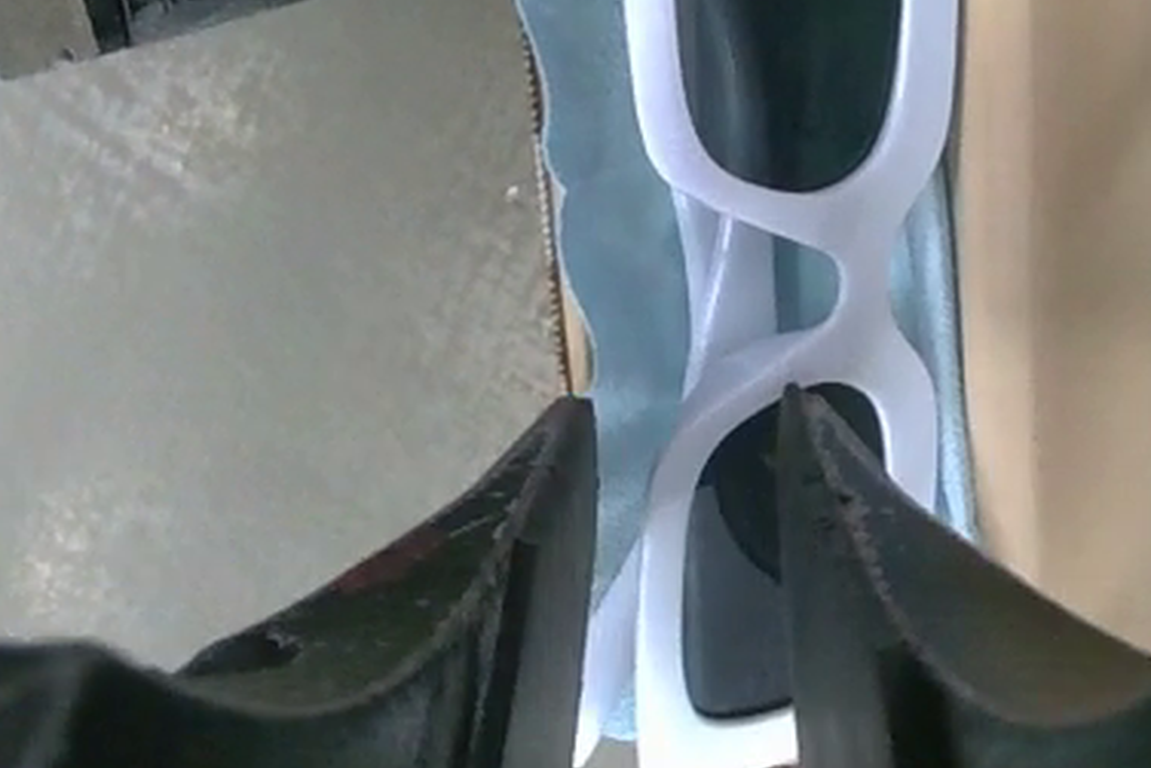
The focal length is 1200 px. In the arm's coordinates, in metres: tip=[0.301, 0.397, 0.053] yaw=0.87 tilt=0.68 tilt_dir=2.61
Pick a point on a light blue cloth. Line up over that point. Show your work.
Light blue cloth: at (595, 215)
Going straight down, the gripper lands at: (689, 417)
Error right in the image ~ -0.012 m
Error up in the image ~ 0.024 m
Image right, in the arm's axes = (cos(yaw), sin(yaw)) = (cos(0.87), sin(0.87)) = (0.645, 0.764)
Image up, in the arm's axes = (-sin(yaw), cos(yaw)) = (-0.764, 0.645)
Move = error right * image right + error up * image up = -0.012 * (0.645, 0.764) + 0.024 * (-0.764, 0.645) = (-0.026, 0.006) m
Goal = tip + move = (0.301, 0.397) + (-0.026, 0.006) = (0.275, 0.403) m
Length of the move = sqrt((-0.026)**2 + 0.006**2) = 0.027 m
Lined up before the move (within 0.02 m)? 0.027 >= 0.02, so no
